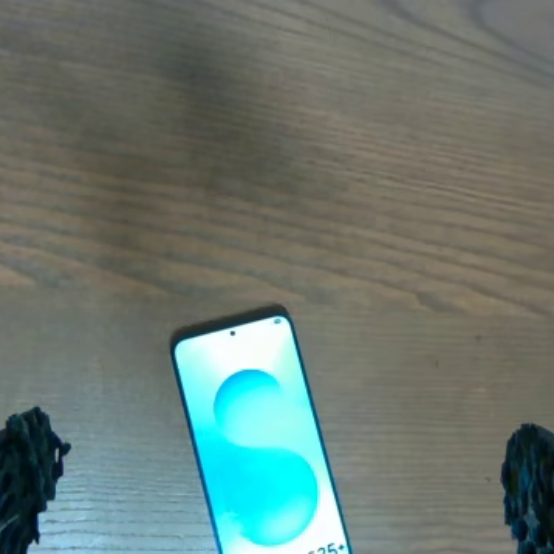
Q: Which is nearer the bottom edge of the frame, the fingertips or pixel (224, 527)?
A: Pixel (224, 527).
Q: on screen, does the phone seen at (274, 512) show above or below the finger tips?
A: Below.
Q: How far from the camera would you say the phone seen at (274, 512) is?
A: Approximately 290 millimetres.
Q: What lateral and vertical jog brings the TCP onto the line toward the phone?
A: 3 millimetres left / 178 millimetres down.
